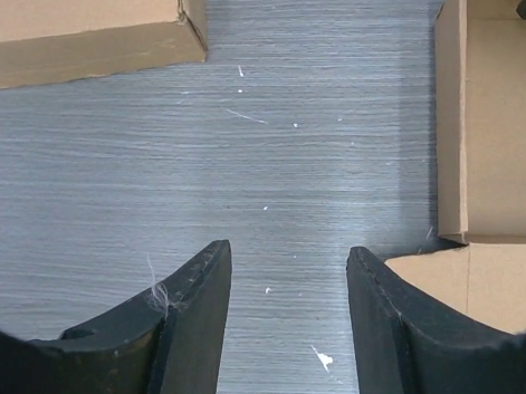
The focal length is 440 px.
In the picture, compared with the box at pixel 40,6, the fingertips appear lower.
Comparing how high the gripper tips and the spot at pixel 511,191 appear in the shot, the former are lower.
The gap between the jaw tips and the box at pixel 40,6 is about 12 inches.
